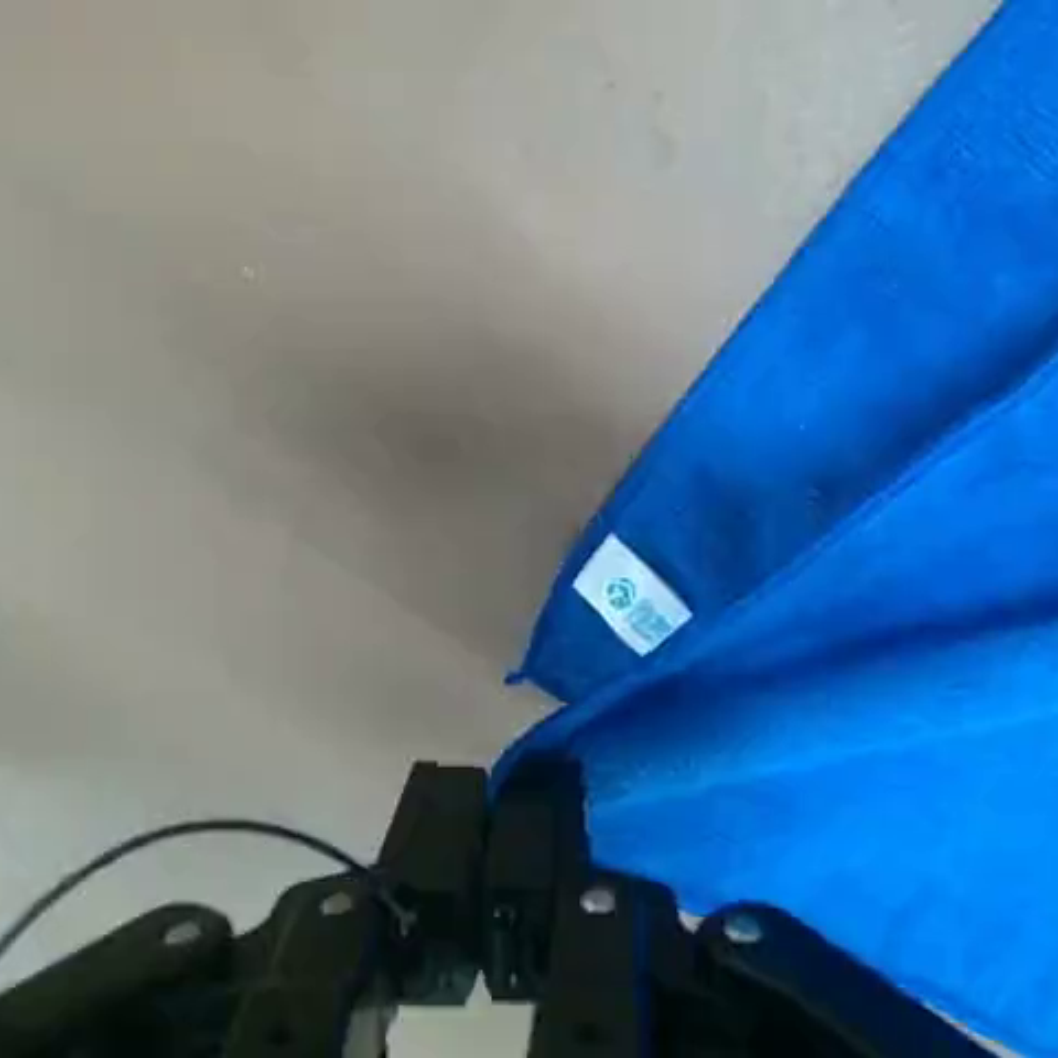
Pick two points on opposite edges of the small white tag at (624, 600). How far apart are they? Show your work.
Real size ≈ 2.2 cm
Endpoints: (604, 621), (654, 571)
Size in the image = √((654 − 604)² + (621 − 571)²) = 71 px
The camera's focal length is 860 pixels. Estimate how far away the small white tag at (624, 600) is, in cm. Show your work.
Distance = focal length × real size / size in the image = 860 × 2.2 / 71 = 26.6 cm
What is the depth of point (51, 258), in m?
0.258
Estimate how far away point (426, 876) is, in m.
0.111
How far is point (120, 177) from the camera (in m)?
0.247
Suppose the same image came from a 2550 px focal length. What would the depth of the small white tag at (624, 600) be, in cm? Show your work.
Distance = focal length × real size / size in the image = 2550 × 2.2 / 71 = 79.0 cm
